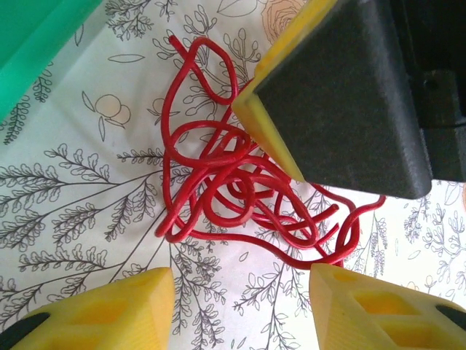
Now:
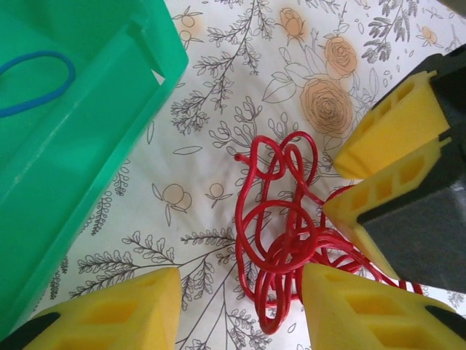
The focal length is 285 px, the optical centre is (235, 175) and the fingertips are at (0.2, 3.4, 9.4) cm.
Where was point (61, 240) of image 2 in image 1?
out of view
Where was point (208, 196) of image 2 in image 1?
[151, 111]
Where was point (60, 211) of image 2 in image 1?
out of view
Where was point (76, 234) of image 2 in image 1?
out of view
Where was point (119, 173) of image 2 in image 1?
[40, 76]
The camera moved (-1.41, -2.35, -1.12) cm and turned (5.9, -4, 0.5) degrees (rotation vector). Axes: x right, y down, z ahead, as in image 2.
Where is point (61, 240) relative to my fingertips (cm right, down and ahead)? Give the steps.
Match in image 1: out of view, so can't triangulate
Depth ≈ 7.7 cm
Right of the camera = (x − centre x) × depth ÷ focal length = (61 − 235) × 7.7 ÷ 285 = -4.7 cm
Down from the camera = (y − centre y) × depth ÷ focal length = (240 − 175) × 7.7 ÷ 285 = 1.8 cm
From the fingertips = (right, down, depth) − fingertips = (-4.7, 1.8, 7.7) − (0.2, 3.4, 9.4) = (-4.9, -1.6, -1.7) cm
Between the fingers? no
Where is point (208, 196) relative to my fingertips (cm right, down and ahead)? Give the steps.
Match in image 1: (151, 111)
Lens distortion: small
With the camera's turn undone = (151, 111) rotated by (-5.9, 4, -0.5) degrees = (173, 143)
Disparity in y = 143 − 196 = -53 px
Pixels from centre = 143 − 175 = -32 px
Depth = (focal length × move down − pixels from centre × move ahead) ÷ disparity = (285 × (-2.35) − (-32) × (-1.12)) ÷ (-53) = (-669.75 − 35.84) ÷ (-53) = -705.59 ÷ (-53) = 13.3 cm
Right of the camera = (x − centre x) × depth ÷ focal length = (208 − 235) × 13.3 ÷ 285 = -1.3 cm
Down from the camera = (y − centre y) × depth ÷ focal length = (196 − 175) × 13.3 ÷ 285 = 1.0 cm
From the fingertips = (right, down, depth) − fingertips = (-1.3, 1.0, 13.3) − (0.2, 3.4, 9.4) = (-1.5, -2.4, 3.9) cm
Between the fingers? no
